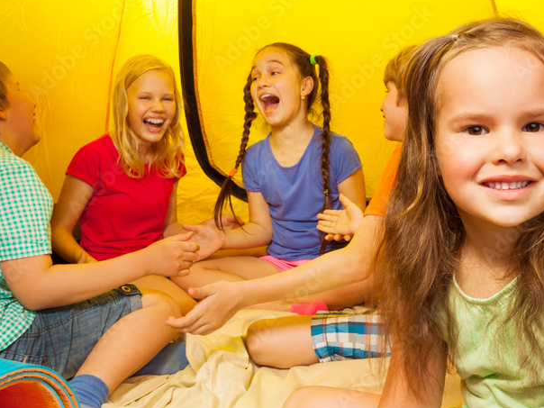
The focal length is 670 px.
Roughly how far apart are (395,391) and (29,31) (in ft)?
4.20

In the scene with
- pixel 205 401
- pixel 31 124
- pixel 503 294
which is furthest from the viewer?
pixel 31 124

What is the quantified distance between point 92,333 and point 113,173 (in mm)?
611

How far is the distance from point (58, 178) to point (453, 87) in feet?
4.75

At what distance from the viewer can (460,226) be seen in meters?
0.82

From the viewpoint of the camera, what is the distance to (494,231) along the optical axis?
0.76 m

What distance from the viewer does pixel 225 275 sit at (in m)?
1.90

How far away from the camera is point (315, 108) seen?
6.65ft

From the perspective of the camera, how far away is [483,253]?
78 cm

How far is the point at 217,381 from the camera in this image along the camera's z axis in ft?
4.26

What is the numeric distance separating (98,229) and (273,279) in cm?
76

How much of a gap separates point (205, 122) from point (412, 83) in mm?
1382

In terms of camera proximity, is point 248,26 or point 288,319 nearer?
point 288,319

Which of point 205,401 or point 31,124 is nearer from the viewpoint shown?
point 205,401

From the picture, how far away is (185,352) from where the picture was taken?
4.76ft

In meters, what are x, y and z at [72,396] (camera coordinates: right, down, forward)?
(-0.30, 0.29, 1.04)

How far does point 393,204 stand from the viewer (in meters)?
0.83

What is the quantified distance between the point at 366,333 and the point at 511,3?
1076 millimetres

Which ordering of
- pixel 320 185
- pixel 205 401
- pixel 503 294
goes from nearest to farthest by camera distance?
pixel 503 294, pixel 205 401, pixel 320 185

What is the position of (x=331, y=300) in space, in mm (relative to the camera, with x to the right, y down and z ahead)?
(153, 246, 1693)

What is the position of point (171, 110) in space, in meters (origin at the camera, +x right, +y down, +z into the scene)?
(-0.28, -0.26, 1.90)

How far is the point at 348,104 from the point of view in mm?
2032

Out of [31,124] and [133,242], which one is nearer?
[31,124]
